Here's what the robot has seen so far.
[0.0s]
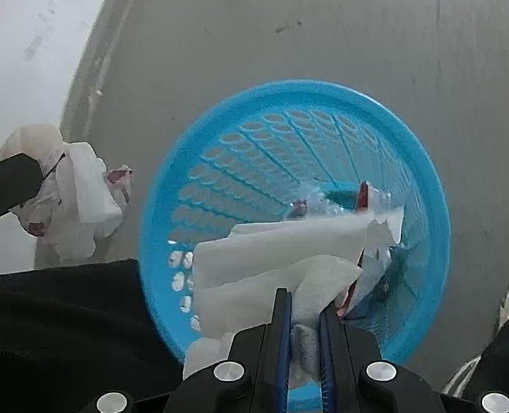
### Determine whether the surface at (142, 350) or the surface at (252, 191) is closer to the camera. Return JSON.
{"estimate": "surface at (142, 350)"}

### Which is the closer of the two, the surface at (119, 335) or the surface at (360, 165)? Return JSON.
{"estimate": "surface at (119, 335)"}

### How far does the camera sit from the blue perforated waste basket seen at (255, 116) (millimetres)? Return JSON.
{"estimate_mm": 340}

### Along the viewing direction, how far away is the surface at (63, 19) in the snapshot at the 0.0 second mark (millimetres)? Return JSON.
{"estimate_mm": 678}

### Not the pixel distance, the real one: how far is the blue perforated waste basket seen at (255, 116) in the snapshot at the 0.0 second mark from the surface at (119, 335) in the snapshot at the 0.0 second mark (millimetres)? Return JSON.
{"estimate_mm": 254}

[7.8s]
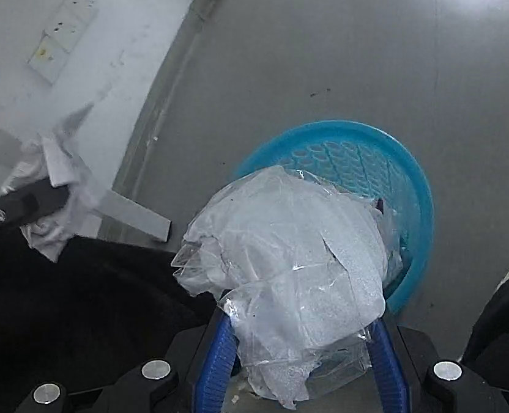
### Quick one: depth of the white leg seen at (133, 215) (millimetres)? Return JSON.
{"estimate_mm": 750}

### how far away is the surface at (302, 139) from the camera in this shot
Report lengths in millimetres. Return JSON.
{"estimate_mm": 491}

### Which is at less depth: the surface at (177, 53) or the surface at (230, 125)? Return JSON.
{"estimate": "surface at (230, 125)"}

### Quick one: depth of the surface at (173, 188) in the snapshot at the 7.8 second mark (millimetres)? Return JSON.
{"estimate_mm": 900}

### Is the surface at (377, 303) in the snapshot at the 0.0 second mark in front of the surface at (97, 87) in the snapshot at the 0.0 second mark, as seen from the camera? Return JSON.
{"estimate": true}

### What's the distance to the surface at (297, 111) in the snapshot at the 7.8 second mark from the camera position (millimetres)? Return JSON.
{"estimate_mm": 818}

